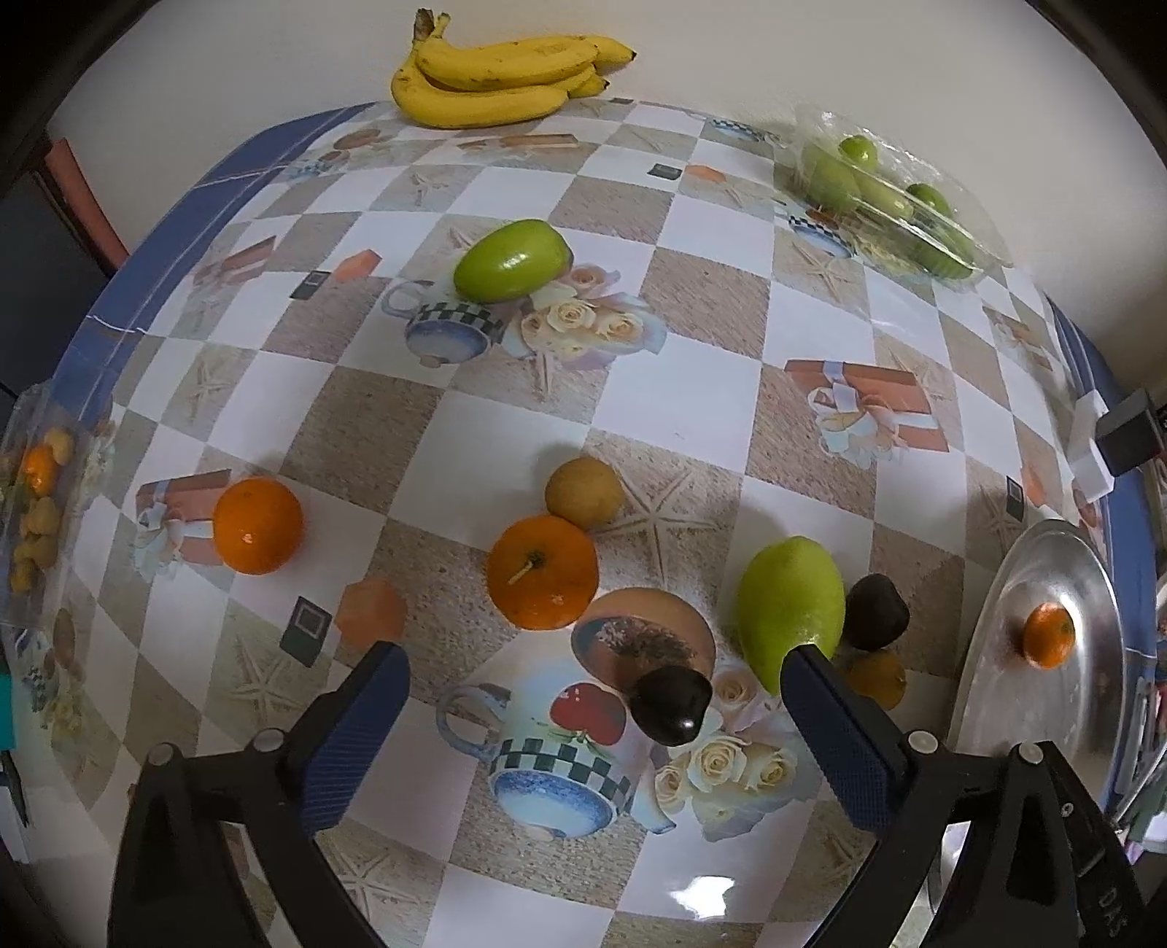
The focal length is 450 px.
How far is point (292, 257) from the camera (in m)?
0.216
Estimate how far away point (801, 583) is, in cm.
12.9
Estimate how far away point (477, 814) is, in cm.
13.3
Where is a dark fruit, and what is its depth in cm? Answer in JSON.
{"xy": [877, 610], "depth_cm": 14.1}
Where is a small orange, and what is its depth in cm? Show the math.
Location: (540, 567)
Opposite edges: (539, 516), (544, 630)
Size in pixels = sqrt((544 - 539)**2 + (630 - 516)**2) = 114 px
Actual size ~ 3.6 cm
Depth = focal length * actual size / size in pixels = 450 * 3.6 / 114 = 14.2 cm
